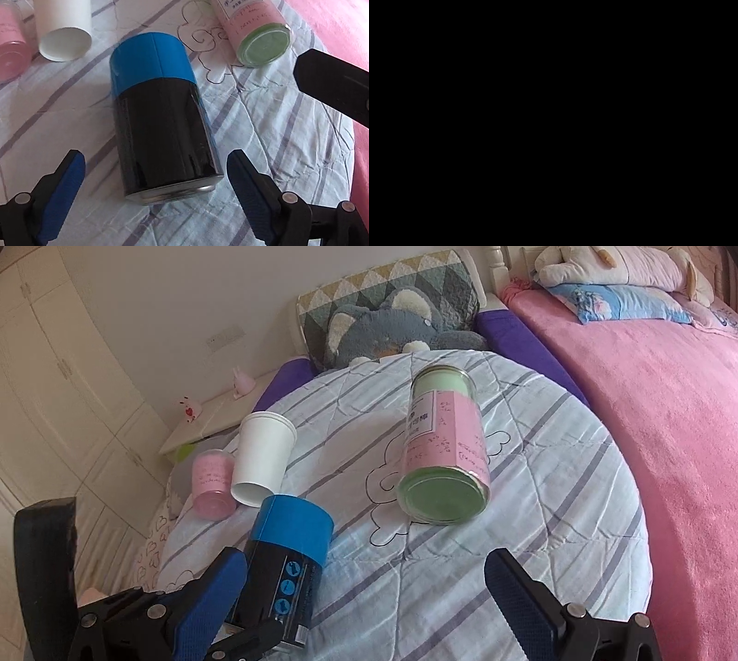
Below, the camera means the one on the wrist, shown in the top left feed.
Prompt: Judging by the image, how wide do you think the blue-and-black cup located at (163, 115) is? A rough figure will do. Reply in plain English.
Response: Best guess: 6 centimetres.

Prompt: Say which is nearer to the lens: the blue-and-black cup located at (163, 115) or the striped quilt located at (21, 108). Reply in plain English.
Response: Going with the blue-and-black cup.

